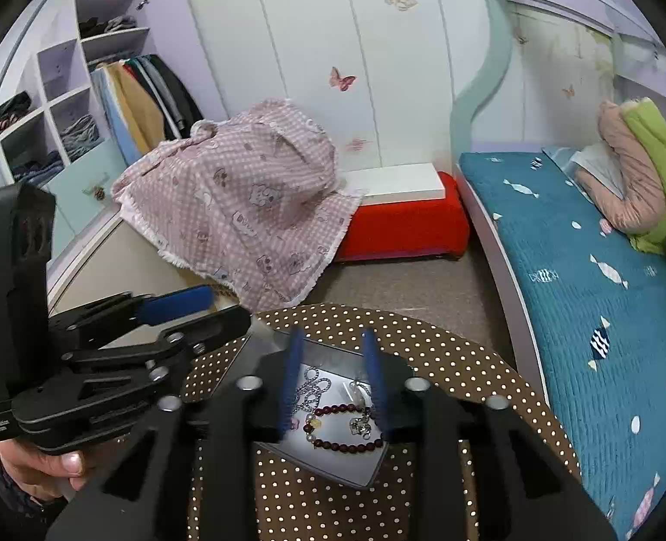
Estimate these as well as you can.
Camera-wise, the spot at pixel 399,86 or the spot at pixel 122,150, which is closer?
That would be the spot at pixel 122,150.

For the log: distance between the spot at pixel 161,266 and the spot at pixel 464,218?
Close to 1302 mm.

I want to know how far the spot at pixel 143,220 is from the spot at pixel 399,86.
Around 1220 mm, point to point.

